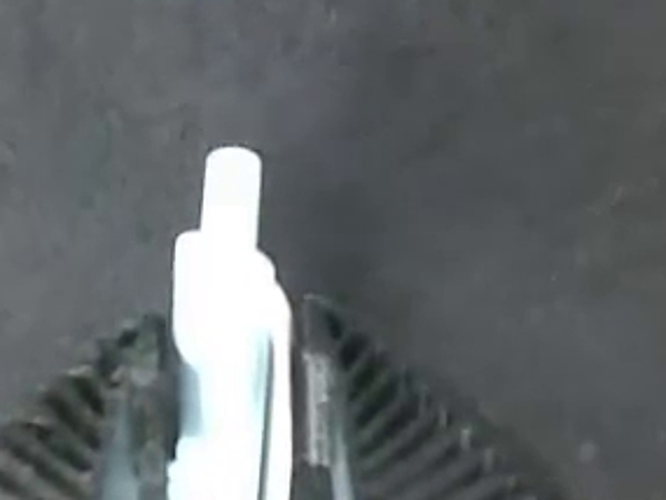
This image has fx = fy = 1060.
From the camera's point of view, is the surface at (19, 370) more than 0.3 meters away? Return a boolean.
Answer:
False
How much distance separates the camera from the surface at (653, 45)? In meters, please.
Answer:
About 0.137 meters
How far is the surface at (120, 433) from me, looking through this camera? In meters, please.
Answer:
About 0.105 meters
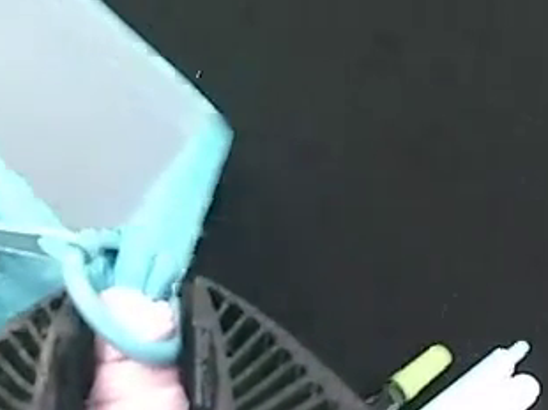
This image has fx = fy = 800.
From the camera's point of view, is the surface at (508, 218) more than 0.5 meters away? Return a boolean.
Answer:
False
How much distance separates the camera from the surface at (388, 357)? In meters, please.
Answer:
About 0.313 meters
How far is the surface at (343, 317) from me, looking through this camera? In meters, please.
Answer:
About 0.312 meters
